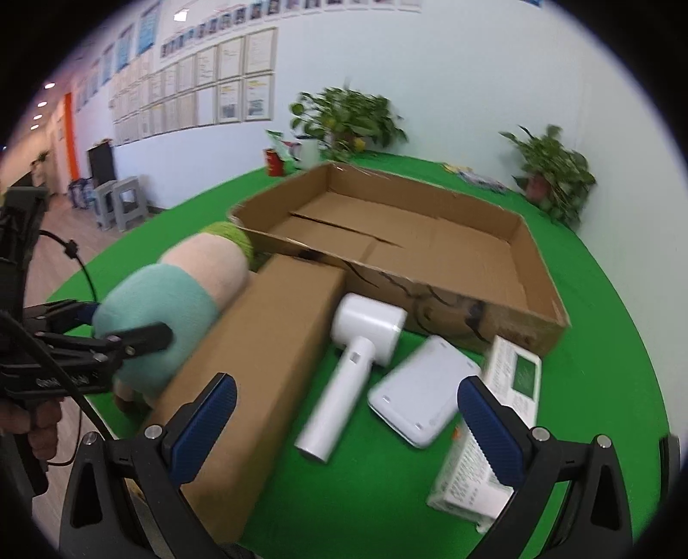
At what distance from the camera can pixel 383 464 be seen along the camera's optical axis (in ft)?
0.57

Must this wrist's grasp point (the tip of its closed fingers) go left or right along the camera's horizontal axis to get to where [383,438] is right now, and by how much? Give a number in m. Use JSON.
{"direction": "right", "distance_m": 0.028}

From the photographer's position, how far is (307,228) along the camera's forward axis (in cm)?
43.5

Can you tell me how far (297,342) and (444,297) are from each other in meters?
0.14

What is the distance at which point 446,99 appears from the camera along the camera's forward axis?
93.2 centimetres

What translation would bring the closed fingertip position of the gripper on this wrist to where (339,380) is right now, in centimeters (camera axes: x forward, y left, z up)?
(6.3, 0.7, -2.7)

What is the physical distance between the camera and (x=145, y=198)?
2122 millimetres

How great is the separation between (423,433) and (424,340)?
116 mm

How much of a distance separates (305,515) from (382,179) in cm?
56.7

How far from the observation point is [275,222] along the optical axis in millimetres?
425

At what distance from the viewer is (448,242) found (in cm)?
44.3

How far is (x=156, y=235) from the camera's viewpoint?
41.5 centimetres

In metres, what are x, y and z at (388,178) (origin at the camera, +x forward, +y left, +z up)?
(0.518, -0.088, 0.248)

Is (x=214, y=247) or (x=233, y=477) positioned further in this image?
(x=214, y=247)

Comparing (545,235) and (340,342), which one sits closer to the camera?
(340,342)

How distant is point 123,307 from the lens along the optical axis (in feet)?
0.45

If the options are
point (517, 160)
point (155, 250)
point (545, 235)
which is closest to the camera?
point (155, 250)

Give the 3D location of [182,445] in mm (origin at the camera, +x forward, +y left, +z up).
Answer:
(61, 51, -46)

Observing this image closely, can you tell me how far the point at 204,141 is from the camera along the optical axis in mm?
1547

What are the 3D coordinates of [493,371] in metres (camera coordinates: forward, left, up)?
(0.200, -0.127, -0.066)

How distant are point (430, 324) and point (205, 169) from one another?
2.11 meters

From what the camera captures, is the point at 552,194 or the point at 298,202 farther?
the point at 552,194

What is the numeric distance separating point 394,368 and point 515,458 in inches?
7.29

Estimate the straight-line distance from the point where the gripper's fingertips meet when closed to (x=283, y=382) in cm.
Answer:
6.8

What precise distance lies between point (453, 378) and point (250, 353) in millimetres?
168

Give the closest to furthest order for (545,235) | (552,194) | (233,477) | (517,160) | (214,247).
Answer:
(233,477) → (214,247) → (545,235) → (552,194) → (517,160)

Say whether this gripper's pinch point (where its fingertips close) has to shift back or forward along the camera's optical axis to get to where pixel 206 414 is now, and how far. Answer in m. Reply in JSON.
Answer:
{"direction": "back", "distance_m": 0.050}
